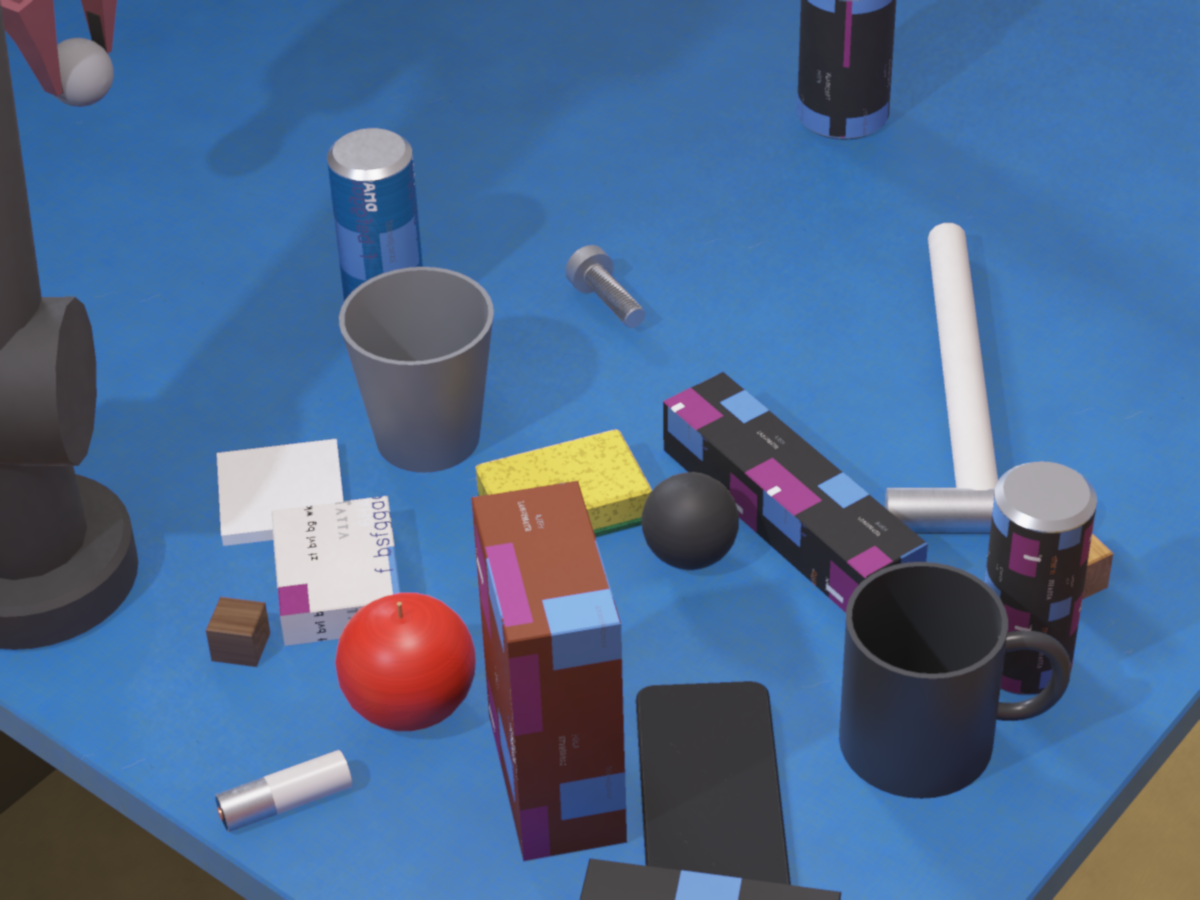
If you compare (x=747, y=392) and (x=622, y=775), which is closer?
(x=622, y=775)

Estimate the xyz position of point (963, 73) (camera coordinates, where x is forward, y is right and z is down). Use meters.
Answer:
(1.832, 0.266, -0.276)

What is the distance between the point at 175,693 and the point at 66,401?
179 mm

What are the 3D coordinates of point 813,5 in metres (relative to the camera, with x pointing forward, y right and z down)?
(1.709, 0.146, -0.304)

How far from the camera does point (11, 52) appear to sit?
188.4 centimetres

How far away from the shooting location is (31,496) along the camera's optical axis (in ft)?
4.536

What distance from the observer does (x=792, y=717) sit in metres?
1.373

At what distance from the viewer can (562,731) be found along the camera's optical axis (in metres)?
1.242

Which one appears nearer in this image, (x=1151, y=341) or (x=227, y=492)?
(x=227, y=492)

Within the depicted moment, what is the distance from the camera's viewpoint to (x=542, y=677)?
1.213 metres

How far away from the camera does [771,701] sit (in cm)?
138.2

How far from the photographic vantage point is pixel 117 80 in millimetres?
1853

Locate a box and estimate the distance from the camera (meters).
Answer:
(552,668), 1.210 meters

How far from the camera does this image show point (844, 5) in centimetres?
169.5

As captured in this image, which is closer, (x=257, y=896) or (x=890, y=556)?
(x=257, y=896)

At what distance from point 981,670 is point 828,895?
0.488 feet

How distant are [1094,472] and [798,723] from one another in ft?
0.900

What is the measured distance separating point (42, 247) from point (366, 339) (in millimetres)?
309
